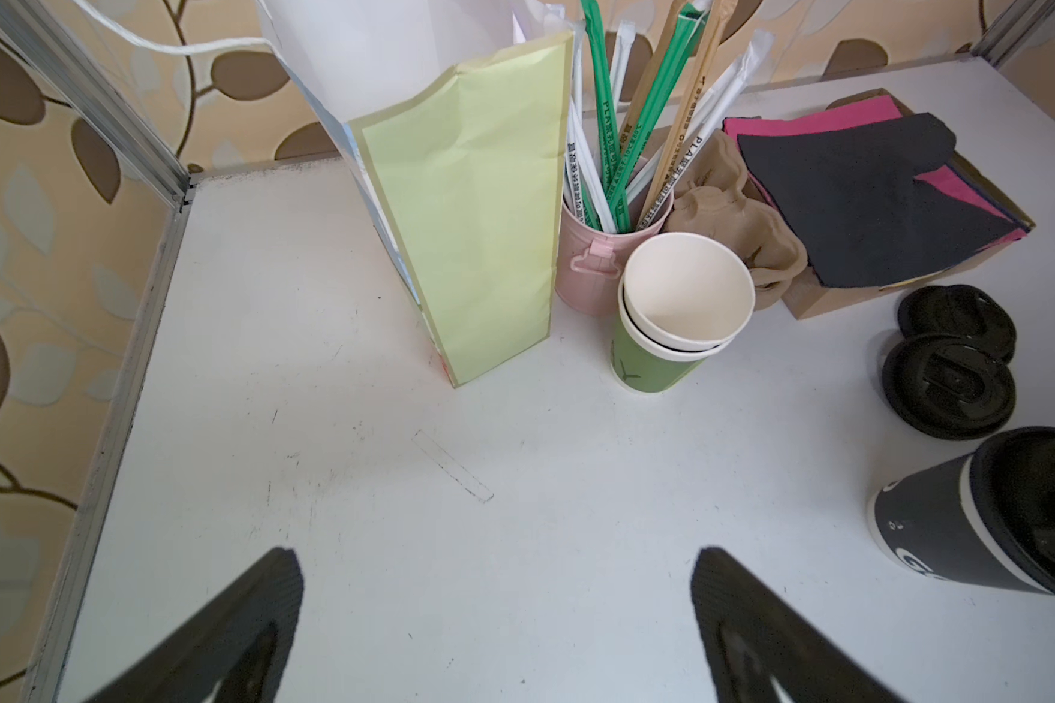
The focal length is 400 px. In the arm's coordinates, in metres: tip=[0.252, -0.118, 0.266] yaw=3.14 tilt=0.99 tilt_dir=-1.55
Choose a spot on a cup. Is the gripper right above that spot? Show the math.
Cup: pixel (944, 530)
Spot straight below the gripper: (504, 585)
Offset right in the image ≈ 0.289 m
Offset up in the image ≈ 0.026 m
Image right, in the arm's axes = (cos(yaw), sin(yaw)) = (cos(3.14), sin(3.14)) = (-1.000, 0.002)
Image up, in the arm's axes = (-sin(yaw), cos(yaw)) = (-0.002, -1.000)
Move = offset right × image right + offset up × image up = 0.289 × (-1.000, 0.002) + 0.026 × (-0.002, -1.000) = (-0.289, -0.025) m
Goal = tip + move = (0.252, -0.118) + (-0.289, -0.025) = (-0.037, -0.143) m
Distance to move = √((-0.289)² + (-0.025)²) = 0.290 m
Lined up (within 0.02 m)? 0.290 ≥ 0.02, so no
